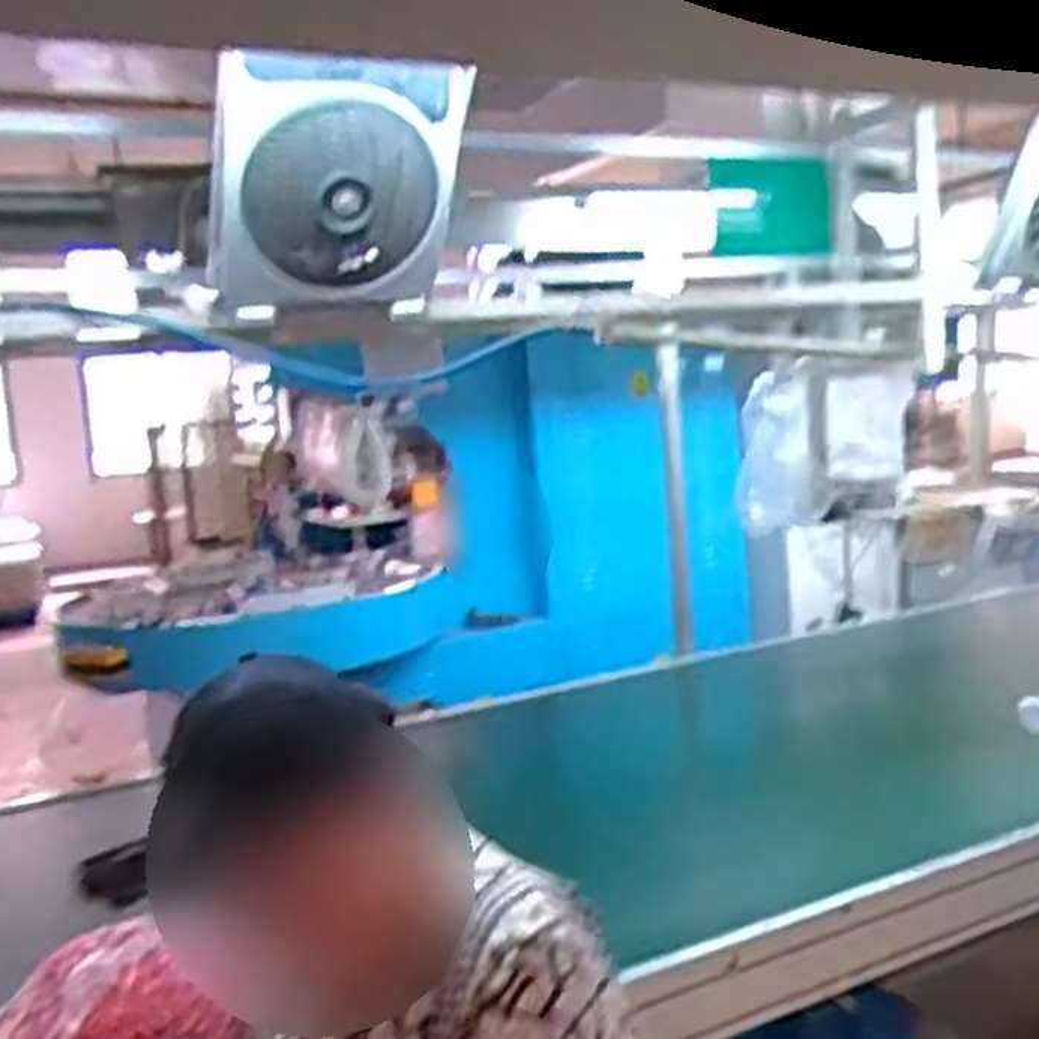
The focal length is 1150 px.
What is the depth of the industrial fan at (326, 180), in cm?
159.8
